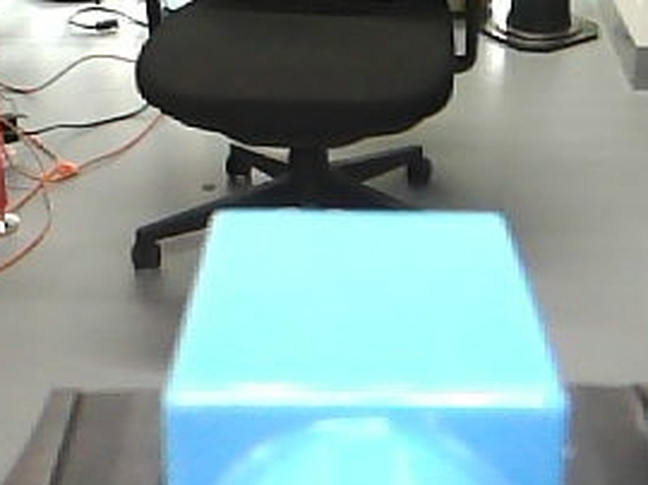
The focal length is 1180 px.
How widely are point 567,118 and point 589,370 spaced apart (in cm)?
89.0

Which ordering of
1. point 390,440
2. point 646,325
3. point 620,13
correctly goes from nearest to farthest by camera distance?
point 390,440
point 646,325
point 620,13

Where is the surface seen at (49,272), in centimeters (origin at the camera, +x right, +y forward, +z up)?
(-47.9, 209.9, -5.1)

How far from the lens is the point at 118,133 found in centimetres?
257.4

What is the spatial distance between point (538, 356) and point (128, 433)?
3.5 centimetres

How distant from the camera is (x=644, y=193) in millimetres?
2292

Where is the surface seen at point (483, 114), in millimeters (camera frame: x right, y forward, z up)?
(356, 2623, 286)

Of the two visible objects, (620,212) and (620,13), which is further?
(620,13)

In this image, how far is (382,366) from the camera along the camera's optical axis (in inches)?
3.44

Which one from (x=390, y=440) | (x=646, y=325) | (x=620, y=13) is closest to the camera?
(x=390, y=440)

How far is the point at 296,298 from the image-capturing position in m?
0.09

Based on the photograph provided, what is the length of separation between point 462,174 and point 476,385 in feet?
7.60

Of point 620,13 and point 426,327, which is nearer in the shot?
point 426,327

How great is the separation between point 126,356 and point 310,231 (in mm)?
1813

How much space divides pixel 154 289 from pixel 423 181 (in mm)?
602

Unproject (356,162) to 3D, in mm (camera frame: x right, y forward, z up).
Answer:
(60, 2184, 148)

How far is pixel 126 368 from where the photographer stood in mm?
1855

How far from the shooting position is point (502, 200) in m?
2.29

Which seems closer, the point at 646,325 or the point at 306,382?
the point at 306,382

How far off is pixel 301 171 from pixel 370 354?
1.97m

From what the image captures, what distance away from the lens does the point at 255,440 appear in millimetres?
85

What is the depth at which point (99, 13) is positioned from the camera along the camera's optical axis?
10.450 feet

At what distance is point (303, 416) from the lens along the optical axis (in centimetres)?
8.5
